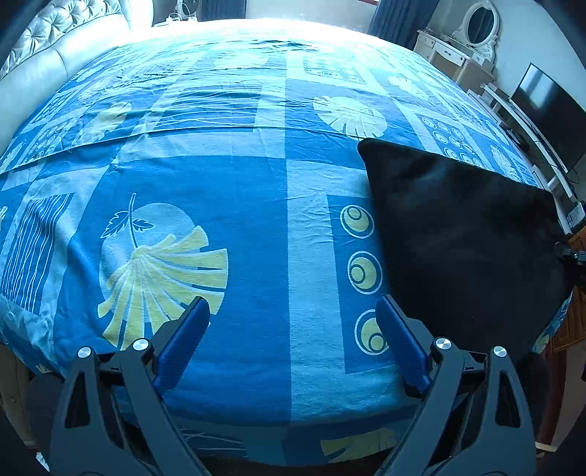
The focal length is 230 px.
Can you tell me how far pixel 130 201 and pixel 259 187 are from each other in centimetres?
13.6

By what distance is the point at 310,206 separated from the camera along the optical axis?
207mm

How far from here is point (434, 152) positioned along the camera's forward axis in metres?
0.300

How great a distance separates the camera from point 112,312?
0.430ft

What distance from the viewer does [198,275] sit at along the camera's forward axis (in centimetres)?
16.1

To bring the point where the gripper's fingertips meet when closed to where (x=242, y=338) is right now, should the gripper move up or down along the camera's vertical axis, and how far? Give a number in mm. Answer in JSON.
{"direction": "down", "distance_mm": 36}

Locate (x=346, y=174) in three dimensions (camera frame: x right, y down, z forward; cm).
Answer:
(5.8, -6.8, 23.6)

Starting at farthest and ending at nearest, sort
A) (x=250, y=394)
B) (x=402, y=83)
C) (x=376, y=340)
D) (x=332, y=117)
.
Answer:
1. (x=402, y=83)
2. (x=332, y=117)
3. (x=376, y=340)
4. (x=250, y=394)

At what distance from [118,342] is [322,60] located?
67.5 centimetres

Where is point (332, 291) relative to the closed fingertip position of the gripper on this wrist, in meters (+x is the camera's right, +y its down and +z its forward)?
(0.031, 0.008, 0.040)

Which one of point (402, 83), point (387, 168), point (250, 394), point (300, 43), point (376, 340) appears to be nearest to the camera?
point (250, 394)

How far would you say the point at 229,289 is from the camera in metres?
0.160

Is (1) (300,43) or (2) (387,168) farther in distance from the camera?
(1) (300,43)

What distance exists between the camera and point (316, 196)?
8.45 inches

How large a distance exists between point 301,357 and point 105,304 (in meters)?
0.164

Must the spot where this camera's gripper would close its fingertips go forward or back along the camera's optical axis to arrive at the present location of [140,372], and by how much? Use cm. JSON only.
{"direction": "back", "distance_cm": 7.9}

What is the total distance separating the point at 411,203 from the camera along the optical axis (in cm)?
18.9

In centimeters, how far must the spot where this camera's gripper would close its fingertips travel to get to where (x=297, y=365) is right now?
5.6

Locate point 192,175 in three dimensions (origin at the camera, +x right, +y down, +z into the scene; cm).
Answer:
(-10.2, -6.2, 20.9)

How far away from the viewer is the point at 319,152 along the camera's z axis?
24.9cm

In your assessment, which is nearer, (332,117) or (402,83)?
(332,117)

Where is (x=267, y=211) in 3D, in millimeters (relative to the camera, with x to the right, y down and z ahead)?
(-22, -22, 198)

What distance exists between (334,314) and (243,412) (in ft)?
0.327

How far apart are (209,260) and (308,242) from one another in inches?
3.24

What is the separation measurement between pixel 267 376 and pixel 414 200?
0.638 feet

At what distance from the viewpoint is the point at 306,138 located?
0.258 metres

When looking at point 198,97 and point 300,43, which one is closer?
point 198,97
